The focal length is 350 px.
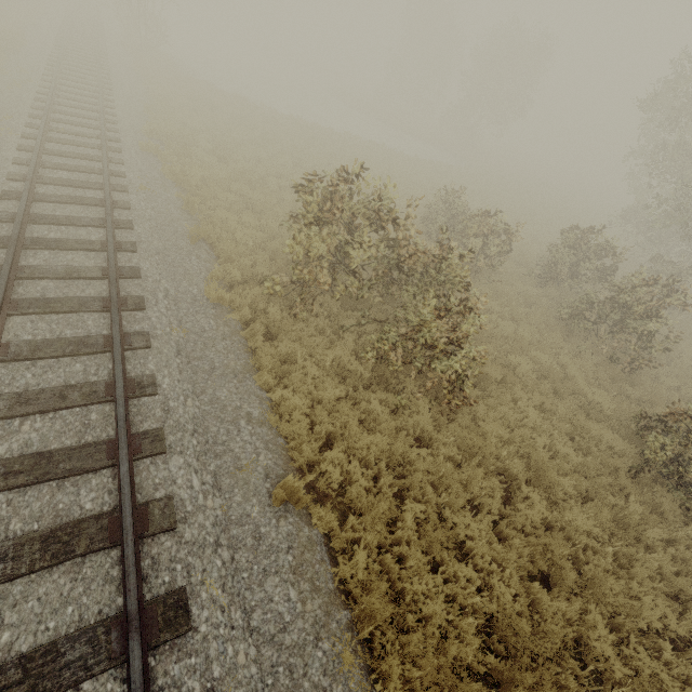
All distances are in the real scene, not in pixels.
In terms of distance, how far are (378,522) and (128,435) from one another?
372 cm

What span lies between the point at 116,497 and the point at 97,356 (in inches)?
96.6

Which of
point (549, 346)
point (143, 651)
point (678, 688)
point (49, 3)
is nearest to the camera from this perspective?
point (143, 651)

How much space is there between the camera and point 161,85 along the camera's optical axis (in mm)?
19328

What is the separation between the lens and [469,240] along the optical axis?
38.8 ft

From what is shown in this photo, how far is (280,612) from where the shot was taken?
3961 mm

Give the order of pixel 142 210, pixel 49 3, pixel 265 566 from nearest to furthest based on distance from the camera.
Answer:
1. pixel 265 566
2. pixel 142 210
3. pixel 49 3

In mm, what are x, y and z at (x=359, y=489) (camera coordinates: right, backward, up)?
(221, -5656, -2342)

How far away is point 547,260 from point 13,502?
1757cm

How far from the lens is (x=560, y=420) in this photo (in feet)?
29.5

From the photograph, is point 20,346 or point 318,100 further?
point 318,100

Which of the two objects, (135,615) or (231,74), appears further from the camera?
(231,74)

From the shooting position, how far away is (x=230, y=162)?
14.5 meters

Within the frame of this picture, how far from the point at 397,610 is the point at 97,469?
416 cm

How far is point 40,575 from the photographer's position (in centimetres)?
349

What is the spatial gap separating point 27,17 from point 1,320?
33.1 m

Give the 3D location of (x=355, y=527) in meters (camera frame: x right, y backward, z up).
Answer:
(0.14, -5.26, -2.75)

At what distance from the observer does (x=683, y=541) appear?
6703 millimetres

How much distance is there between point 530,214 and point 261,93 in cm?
2550

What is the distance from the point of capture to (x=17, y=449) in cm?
425

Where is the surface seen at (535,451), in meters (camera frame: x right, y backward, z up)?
(3.85, -7.02, -2.14)

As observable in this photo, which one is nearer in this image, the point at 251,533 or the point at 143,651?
the point at 143,651
